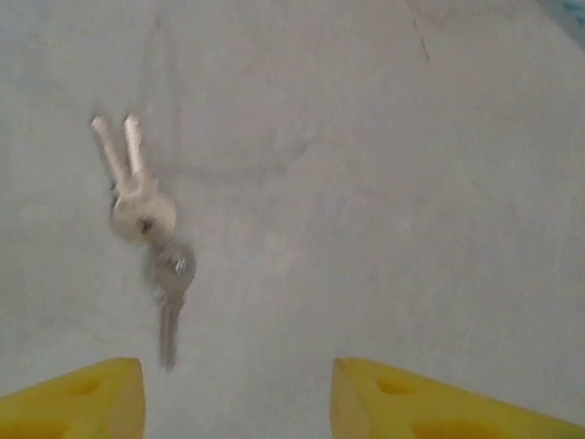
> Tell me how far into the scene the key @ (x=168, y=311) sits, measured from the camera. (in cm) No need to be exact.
approximately 18 cm
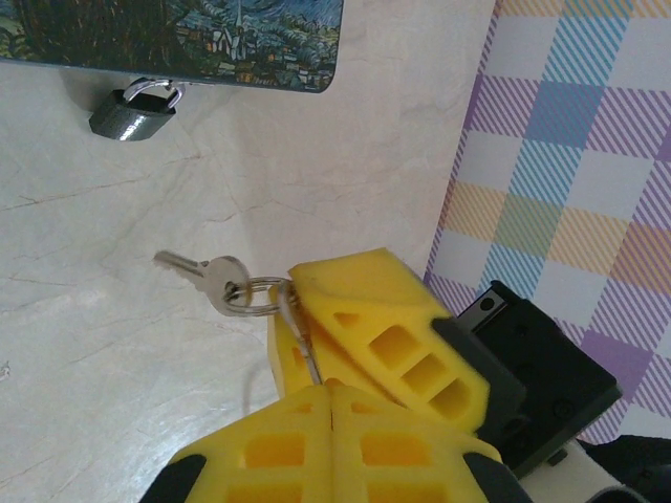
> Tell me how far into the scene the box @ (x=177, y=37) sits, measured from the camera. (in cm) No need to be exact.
approximately 15 cm
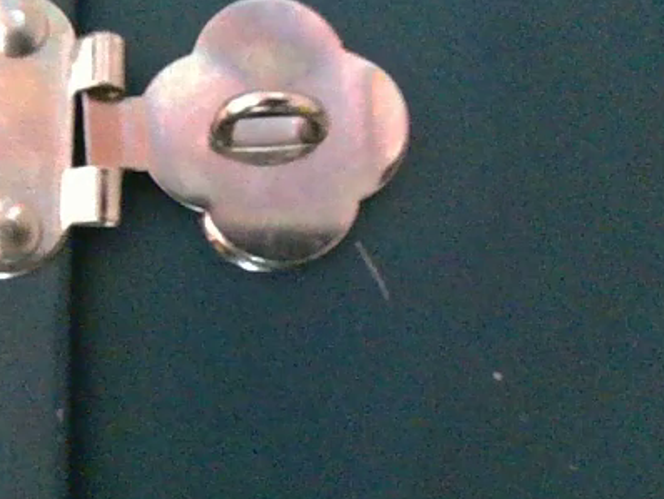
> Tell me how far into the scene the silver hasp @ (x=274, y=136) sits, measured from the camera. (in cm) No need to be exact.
approximately 6 cm
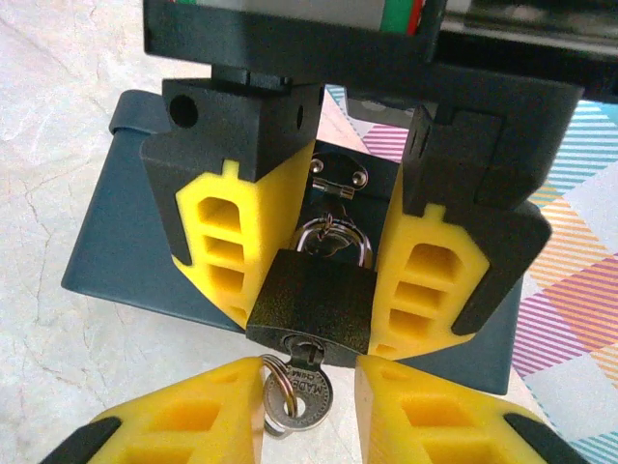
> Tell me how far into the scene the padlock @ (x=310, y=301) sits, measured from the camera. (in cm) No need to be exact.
approximately 10 cm
